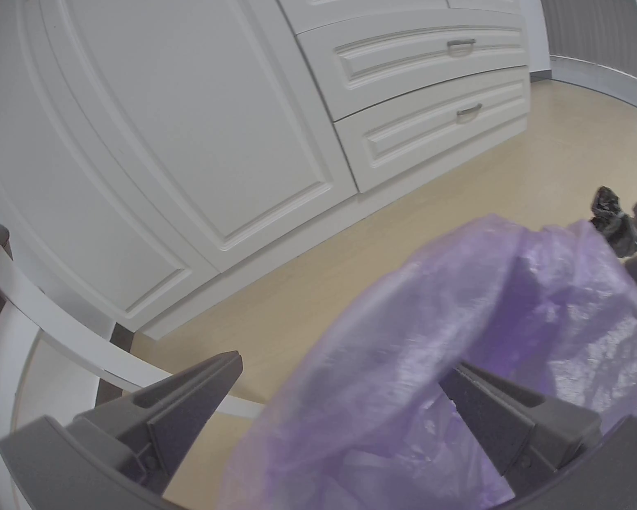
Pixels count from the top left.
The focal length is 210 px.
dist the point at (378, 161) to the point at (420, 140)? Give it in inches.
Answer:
5.2 inches
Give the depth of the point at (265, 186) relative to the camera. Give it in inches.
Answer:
17.0 inches
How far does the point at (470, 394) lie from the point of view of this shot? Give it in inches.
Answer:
2.2 inches
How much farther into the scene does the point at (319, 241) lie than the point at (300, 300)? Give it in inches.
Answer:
3.7 inches
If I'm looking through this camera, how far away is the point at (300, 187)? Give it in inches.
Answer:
17.9 inches
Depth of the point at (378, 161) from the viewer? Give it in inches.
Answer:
18.3 inches
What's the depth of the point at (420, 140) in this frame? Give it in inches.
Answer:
18.1 inches
